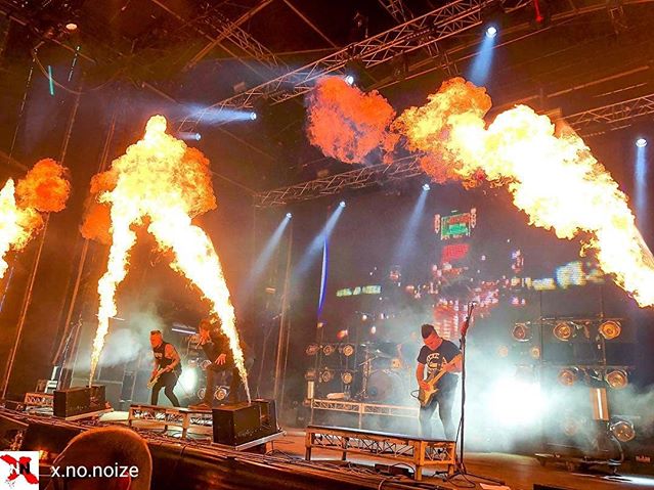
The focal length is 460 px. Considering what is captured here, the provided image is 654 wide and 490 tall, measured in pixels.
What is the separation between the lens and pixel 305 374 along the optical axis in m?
15.5

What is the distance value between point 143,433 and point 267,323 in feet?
32.4

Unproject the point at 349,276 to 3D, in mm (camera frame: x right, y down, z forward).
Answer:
(797, 1124, 16124)

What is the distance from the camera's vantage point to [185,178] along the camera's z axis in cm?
1352

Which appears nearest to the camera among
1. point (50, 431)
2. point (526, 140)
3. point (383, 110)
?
point (50, 431)

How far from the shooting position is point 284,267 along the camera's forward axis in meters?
17.2

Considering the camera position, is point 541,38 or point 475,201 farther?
point 475,201

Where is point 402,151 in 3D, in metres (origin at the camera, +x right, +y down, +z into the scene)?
(2.36, -2.90, 14.16)

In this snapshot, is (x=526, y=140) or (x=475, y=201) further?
(x=475, y=201)

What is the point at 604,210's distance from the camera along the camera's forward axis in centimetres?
876

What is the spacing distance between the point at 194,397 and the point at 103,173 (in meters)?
7.02

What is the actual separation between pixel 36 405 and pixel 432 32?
11.2 meters

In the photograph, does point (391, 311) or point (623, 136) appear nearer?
point (623, 136)

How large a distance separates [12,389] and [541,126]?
1328cm

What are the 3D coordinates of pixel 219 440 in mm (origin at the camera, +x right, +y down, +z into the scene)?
(-1459, 2655, 6185)

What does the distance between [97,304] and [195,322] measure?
10.3ft

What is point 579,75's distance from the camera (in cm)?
1173

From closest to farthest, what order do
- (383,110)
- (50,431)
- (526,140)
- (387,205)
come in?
(50,431), (526,140), (383,110), (387,205)

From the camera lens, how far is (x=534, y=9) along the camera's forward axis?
341 inches

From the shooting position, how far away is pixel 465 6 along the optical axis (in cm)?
915

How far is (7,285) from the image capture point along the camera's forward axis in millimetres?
11314

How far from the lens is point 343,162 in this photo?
15.3 metres

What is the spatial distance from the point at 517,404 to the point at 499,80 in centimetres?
861
